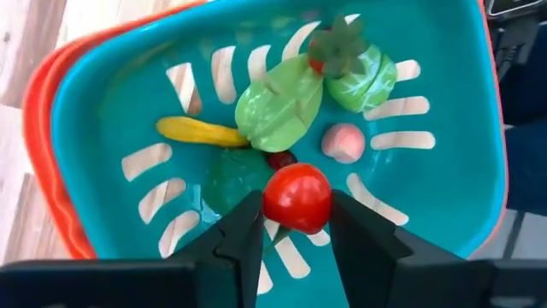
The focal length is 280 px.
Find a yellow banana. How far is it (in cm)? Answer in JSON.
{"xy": [202, 133], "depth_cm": 19.5}
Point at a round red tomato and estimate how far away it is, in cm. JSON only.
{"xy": [297, 198], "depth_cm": 9.5}
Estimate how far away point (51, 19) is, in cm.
17.4
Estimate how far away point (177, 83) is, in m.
0.193
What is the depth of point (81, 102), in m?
0.110
